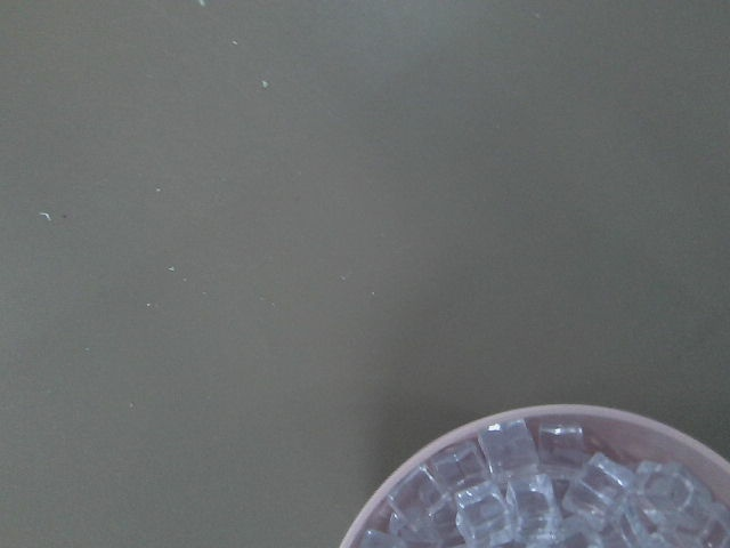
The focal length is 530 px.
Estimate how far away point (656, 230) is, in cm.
31.6
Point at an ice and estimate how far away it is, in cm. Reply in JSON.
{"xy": [483, 514], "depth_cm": 24.8}
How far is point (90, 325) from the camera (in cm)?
31.2
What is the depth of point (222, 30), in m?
0.335
